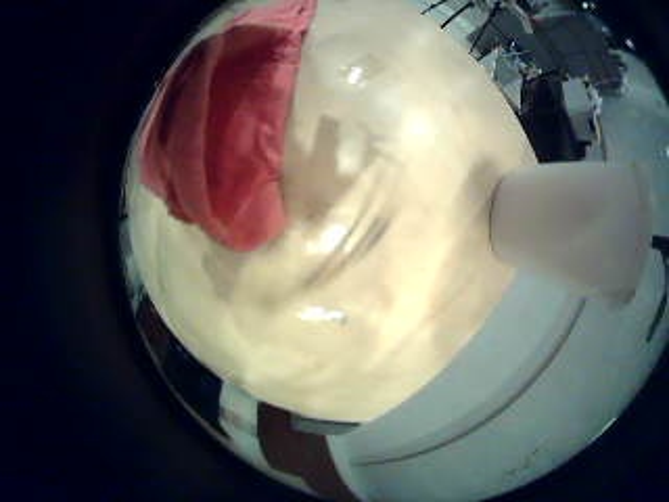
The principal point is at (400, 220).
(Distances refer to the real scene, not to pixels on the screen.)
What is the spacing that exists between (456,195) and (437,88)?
13.5cm

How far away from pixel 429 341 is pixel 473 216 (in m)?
0.206

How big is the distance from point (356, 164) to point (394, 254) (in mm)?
97

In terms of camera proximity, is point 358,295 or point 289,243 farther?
point 358,295

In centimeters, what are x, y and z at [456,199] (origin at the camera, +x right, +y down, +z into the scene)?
(6.7, -2.6, 18.3)

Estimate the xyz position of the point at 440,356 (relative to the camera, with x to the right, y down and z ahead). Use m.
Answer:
(0.072, 0.252, 0.228)

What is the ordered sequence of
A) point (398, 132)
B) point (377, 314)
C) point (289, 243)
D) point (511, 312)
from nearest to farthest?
point (289, 243), point (398, 132), point (377, 314), point (511, 312)

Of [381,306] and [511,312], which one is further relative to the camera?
[511,312]

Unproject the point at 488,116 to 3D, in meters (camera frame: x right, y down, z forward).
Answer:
(0.128, -0.155, 0.185)

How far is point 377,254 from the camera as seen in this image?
0.157 meters

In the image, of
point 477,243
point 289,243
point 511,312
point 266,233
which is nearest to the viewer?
point 266,233

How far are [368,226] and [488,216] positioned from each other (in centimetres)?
16.7

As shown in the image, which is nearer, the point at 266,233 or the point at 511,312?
the point at 266,233

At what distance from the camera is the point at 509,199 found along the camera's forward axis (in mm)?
182

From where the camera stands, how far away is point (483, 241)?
213 mm

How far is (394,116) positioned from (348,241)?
5.25 inches

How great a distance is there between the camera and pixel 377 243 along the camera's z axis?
155 mm

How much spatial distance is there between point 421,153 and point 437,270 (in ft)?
0.458

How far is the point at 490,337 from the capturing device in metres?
0.493

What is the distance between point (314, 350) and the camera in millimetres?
145

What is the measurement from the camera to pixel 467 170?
18.3 cm

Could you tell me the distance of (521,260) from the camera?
0.171 m

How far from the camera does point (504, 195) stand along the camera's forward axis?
7.49 inches
